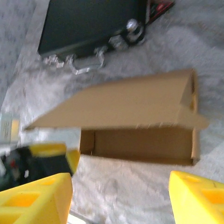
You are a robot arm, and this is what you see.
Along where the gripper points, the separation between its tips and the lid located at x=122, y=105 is 13.9 cm.
